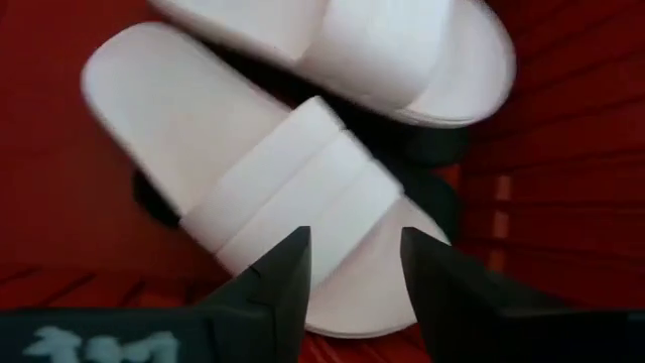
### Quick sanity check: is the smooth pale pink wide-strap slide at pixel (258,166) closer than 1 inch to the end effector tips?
nope

